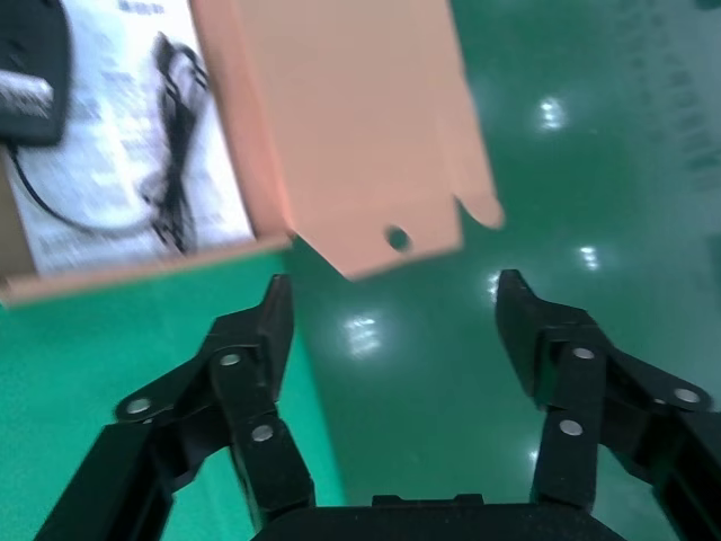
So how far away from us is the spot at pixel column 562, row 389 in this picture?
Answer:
roughly 10.1 cm
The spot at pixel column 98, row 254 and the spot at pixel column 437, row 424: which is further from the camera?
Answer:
the spot at pixel column 437, row 424
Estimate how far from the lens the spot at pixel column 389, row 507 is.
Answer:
roughly 7.1 cm
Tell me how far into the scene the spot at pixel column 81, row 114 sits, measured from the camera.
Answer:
roughly 30.0 cm
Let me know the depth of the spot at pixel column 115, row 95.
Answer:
roughly 31.1 cm
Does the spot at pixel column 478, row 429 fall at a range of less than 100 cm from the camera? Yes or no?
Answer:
yes
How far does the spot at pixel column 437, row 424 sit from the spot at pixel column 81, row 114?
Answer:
roughly 36.2 cm
